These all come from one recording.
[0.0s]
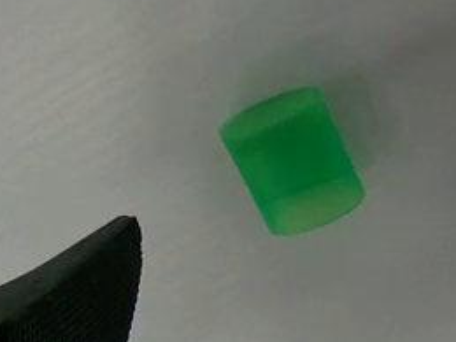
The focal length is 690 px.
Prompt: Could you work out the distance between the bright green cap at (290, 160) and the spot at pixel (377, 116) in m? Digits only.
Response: 0.026

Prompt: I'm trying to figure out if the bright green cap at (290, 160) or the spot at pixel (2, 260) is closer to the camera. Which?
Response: bright green cap at (290, 160)

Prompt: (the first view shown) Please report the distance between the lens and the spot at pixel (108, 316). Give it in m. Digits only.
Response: 0.137

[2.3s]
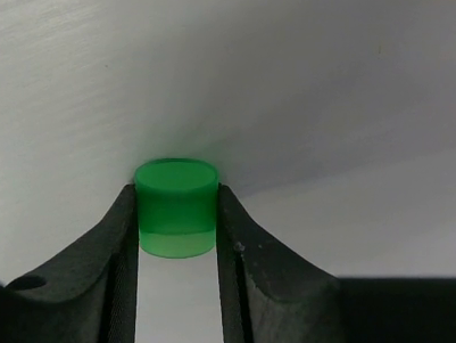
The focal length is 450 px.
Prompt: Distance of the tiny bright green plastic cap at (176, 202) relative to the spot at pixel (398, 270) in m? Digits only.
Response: 0.110

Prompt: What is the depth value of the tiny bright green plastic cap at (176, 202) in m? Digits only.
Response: 0.131

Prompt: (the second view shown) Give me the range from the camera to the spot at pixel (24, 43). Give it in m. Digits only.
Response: 0.110

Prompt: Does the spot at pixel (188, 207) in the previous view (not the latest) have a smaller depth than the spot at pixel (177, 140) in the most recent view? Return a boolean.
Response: false

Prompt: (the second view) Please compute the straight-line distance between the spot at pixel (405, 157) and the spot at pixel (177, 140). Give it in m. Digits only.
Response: 0.074

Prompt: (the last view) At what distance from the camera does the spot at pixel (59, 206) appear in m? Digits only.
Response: 0.151

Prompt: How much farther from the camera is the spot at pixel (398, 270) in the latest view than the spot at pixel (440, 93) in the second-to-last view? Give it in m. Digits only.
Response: 0.029

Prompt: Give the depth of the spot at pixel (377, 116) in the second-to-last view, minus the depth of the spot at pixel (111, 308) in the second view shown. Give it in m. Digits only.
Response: 0.092

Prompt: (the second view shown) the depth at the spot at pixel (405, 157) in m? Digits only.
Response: 0.151

